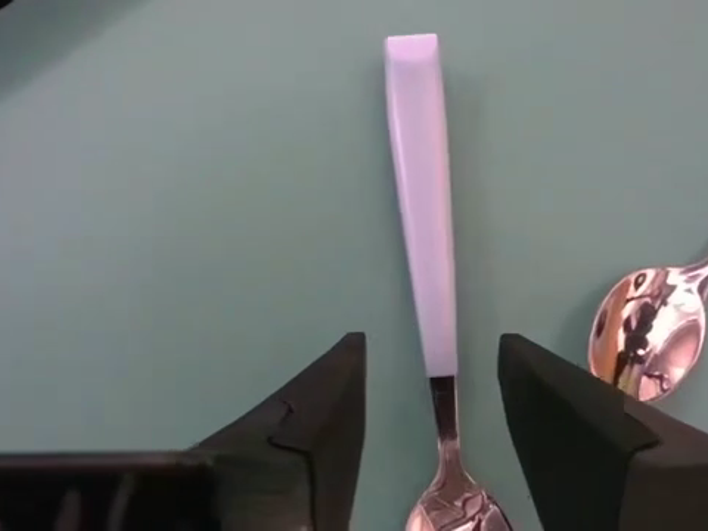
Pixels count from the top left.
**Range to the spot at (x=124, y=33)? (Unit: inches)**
5.4 inches

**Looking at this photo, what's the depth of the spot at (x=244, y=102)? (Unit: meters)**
0.135 meters

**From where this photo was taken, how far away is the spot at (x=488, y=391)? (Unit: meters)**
0.123 meters

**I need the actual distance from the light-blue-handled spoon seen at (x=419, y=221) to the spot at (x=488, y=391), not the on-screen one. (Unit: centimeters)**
4.8 centimeters

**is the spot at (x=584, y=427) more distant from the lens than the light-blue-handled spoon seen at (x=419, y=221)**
no

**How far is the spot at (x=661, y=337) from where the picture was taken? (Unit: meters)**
0.118 meters

